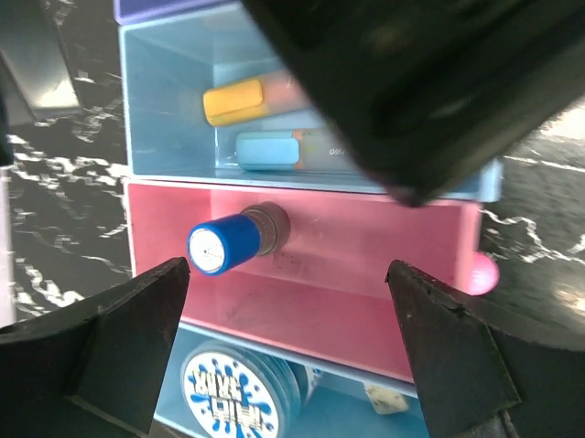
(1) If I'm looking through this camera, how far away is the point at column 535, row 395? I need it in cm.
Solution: 6.2
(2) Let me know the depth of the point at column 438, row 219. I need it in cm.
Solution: 17.4
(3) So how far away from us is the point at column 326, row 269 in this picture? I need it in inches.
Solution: 8.1
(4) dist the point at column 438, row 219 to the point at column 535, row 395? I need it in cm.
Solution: 11.9
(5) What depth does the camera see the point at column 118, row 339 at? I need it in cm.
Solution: 9.2
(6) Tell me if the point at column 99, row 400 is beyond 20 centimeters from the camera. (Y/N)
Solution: N
